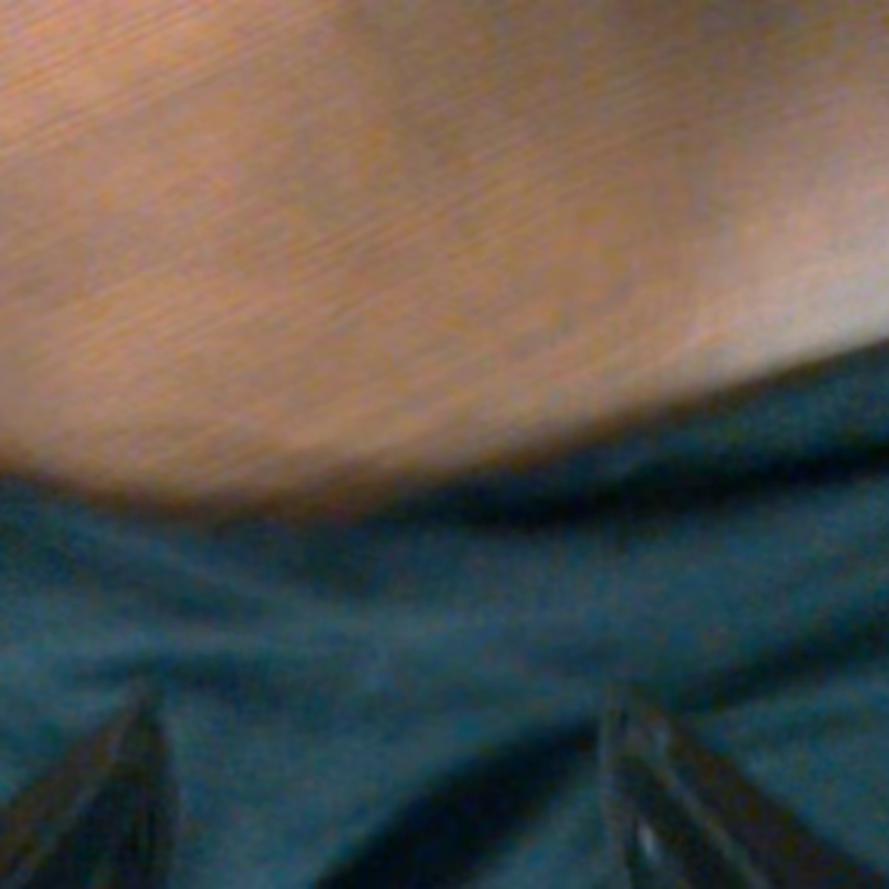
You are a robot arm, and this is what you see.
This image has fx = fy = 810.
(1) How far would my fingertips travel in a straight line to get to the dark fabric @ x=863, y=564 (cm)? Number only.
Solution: 15.6
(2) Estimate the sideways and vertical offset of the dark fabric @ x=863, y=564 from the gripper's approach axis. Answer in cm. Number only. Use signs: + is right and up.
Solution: [11.7, -4.2]
